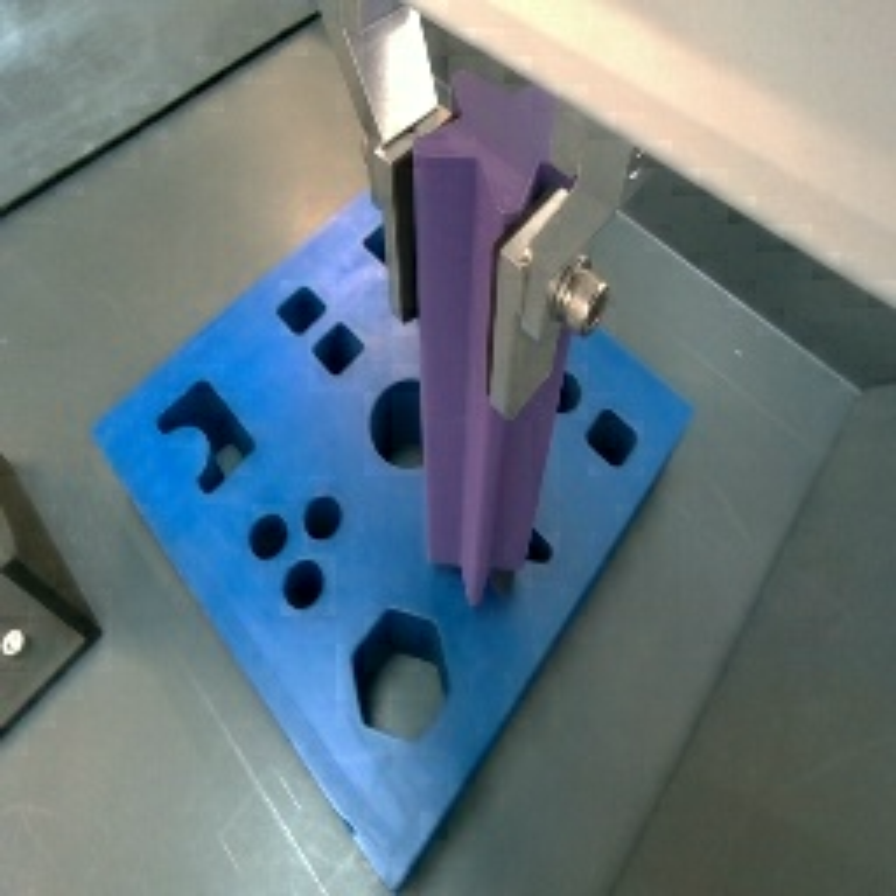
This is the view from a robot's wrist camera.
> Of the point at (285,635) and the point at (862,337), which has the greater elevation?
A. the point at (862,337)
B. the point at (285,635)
B
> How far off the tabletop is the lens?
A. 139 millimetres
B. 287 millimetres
B
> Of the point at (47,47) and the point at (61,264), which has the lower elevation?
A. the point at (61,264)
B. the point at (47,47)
A
